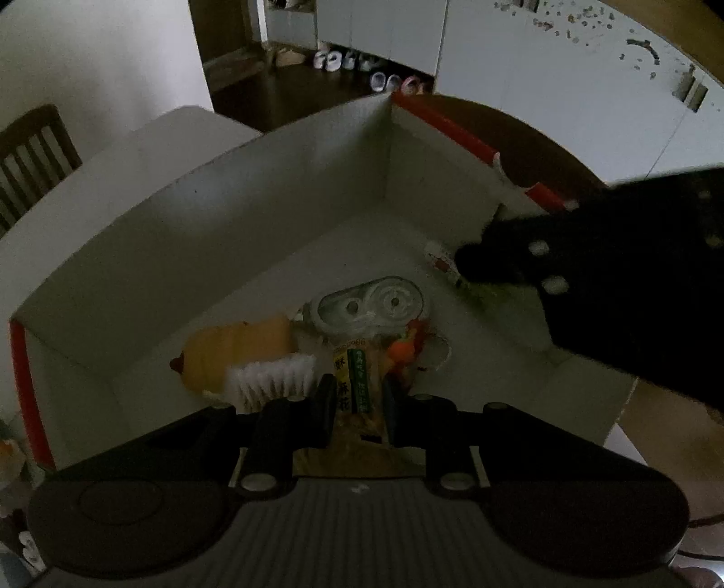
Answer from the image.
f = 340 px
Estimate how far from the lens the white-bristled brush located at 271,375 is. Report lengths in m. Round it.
0.17
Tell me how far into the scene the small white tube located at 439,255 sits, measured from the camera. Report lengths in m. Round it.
0.25
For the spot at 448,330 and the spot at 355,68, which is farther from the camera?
spot at 355,68
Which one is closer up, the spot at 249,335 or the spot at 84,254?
spot at 84,254
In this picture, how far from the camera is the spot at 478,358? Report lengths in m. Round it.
0.23
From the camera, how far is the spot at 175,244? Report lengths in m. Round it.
0.18
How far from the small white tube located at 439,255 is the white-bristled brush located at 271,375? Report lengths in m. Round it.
0.15
